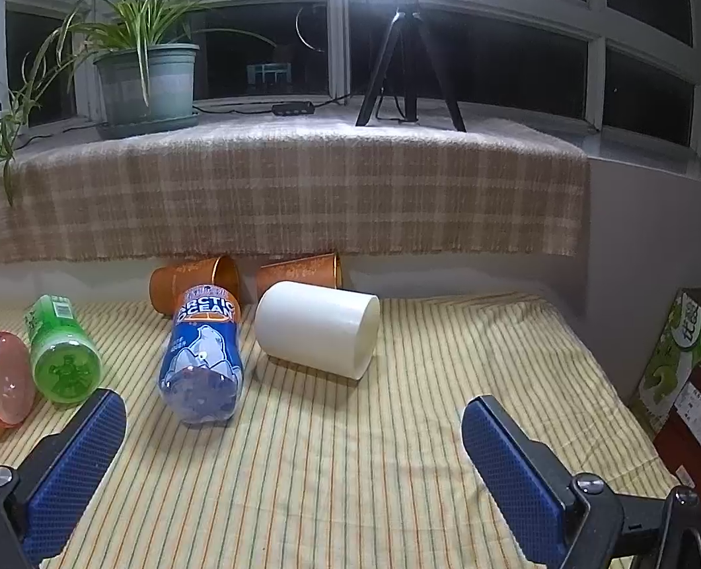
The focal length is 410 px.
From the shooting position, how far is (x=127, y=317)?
0.42 meters

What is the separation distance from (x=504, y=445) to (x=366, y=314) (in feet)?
0.83

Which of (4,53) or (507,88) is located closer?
(4,53)

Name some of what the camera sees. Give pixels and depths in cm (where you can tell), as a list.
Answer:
- blue Arctic Ocean bottle [203, 360]: 27.8 cm
- white cup [318, 329]: 33.5 cm
- plaid-covered sill [255, 192]: 40.8 cm
- potted plant [149, 80]
- striped cloth [321, 509]: 24.2 cm

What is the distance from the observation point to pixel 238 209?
41.4cm

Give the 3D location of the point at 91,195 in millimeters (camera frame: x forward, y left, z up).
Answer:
(382, 287, 100)

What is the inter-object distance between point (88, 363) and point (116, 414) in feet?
0.83

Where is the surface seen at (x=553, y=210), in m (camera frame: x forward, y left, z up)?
(0.455, -0.253, 0.087)

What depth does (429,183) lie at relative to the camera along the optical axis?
0.43 meters

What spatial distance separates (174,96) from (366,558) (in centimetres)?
54.0

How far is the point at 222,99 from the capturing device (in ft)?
3.49

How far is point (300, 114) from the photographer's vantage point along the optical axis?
0.55m

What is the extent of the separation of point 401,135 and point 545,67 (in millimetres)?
1050

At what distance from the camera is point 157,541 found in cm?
20.0

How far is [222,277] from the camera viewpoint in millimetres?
423

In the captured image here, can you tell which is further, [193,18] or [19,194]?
[193,18]

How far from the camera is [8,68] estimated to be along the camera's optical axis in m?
0.53

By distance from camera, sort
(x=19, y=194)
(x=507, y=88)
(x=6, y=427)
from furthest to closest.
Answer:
1. (x=507, y=88)
2. (x=19, y=194)
3. (x=6, y=427)
